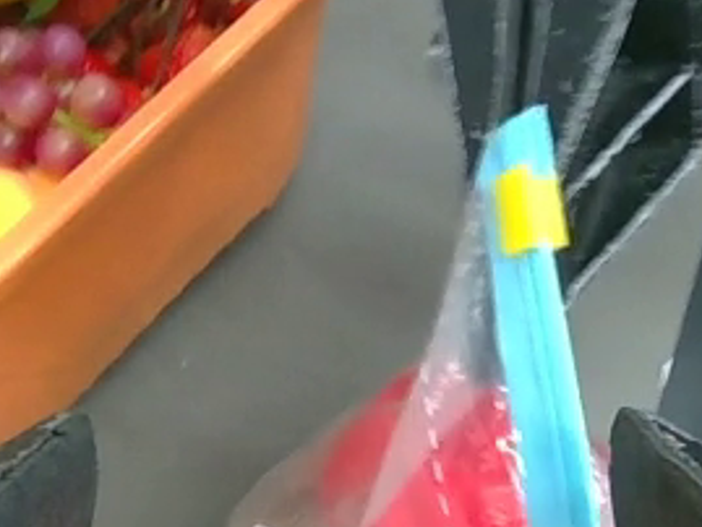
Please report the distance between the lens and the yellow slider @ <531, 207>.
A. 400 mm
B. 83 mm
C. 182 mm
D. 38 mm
C

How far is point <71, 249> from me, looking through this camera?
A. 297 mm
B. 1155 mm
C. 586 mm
A

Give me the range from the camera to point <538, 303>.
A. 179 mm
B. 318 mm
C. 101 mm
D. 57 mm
A

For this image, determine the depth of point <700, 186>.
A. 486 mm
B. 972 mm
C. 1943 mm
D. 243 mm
A

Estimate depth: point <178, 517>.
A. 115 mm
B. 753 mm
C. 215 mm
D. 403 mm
D

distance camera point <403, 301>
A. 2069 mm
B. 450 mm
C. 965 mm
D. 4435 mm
B

